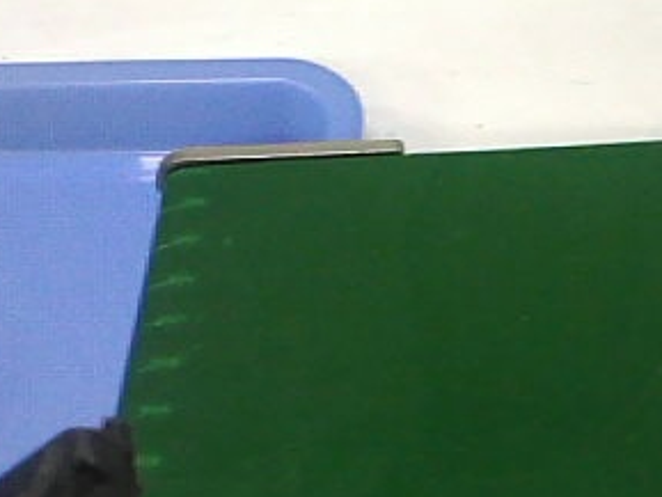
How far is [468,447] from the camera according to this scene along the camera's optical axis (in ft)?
0.96

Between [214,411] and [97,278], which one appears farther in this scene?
[97,278]

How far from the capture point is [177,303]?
0.33 meters

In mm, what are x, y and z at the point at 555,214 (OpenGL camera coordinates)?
(67, 10, -334)

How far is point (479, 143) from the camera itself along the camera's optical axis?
44.6 centimetres

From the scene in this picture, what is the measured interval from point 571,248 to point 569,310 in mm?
21

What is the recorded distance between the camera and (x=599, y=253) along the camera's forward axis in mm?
324

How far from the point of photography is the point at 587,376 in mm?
300

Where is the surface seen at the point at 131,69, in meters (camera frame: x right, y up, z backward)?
(-0.077, 0.069, -0.449)

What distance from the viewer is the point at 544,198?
338mm

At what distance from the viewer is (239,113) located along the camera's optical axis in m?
0.45

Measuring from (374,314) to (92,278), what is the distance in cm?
14.4

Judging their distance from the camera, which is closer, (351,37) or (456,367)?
(456,367)

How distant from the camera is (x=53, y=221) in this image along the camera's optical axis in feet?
1.46

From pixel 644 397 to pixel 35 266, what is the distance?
0.784ft

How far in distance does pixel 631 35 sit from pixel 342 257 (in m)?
0.21

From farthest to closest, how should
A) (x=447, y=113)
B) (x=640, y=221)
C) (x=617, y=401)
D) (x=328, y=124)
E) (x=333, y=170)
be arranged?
1. (x=447, y=113)
2. (x=328, y=124)
3. (x=333, y=170)
4. (x=640, y=221)
5. (x=617, y=401)

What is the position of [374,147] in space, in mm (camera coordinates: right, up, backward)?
(14, 32, -359)

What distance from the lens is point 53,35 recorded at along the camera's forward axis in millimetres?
514

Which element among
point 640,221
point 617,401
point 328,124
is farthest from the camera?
point 328,124

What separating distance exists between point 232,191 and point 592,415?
132mm

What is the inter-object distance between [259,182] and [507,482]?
0.13 m

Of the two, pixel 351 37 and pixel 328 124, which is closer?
pixel 328 124
